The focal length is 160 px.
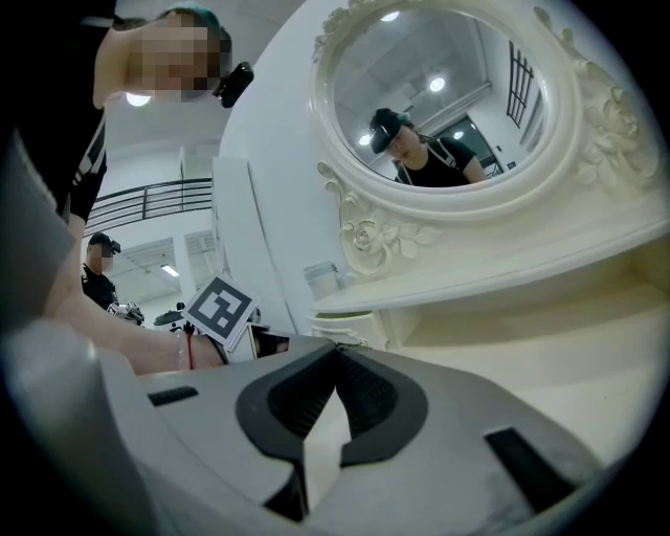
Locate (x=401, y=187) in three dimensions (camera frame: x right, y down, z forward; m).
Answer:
(0.112, -0.128, 0.242)

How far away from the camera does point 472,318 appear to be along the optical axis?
19.2cm

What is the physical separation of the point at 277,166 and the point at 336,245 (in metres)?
0.516

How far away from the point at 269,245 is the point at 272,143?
1.848 feet

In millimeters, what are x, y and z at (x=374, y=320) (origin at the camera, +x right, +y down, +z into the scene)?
(55, 82, 213)

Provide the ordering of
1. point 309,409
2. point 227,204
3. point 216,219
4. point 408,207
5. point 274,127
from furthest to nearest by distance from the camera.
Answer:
1. point 216,219
2. point 227,204
3. point 274,127
4. point 408,207
5. point 309,409

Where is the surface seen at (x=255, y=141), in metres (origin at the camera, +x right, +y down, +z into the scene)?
(-0.514, -0.784, 0.805)

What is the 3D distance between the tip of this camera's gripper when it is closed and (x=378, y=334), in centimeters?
13.9

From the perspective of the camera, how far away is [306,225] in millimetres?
587

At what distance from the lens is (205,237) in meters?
2.639

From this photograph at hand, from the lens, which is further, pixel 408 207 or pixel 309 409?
pixel 408 207

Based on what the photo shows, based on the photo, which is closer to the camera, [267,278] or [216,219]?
[267,278]

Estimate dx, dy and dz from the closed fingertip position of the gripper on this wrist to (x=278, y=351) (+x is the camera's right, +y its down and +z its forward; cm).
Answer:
(-6.2, 5.3, 6.4)

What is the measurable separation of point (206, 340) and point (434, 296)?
0.762 feet

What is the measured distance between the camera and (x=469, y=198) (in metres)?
0.172

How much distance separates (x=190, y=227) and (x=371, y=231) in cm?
339.0

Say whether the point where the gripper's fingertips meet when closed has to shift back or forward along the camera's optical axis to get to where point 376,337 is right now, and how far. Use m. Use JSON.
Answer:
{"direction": "forward", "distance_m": 0.111}

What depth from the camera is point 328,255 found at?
1.731 ft

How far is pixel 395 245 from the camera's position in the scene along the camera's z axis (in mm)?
292

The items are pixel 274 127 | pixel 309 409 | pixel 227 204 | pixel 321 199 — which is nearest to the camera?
pixel 309 409

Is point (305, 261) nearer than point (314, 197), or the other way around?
point (314, 197)

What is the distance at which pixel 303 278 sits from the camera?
27.15 inches

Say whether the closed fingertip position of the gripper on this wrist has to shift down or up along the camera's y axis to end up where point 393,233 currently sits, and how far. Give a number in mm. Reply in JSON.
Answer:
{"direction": "up", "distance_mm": 109}

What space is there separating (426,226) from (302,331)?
32.41 inches

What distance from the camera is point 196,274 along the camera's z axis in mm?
2933

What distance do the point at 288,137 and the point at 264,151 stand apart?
29.3 cm

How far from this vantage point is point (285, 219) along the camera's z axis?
2.286 ft
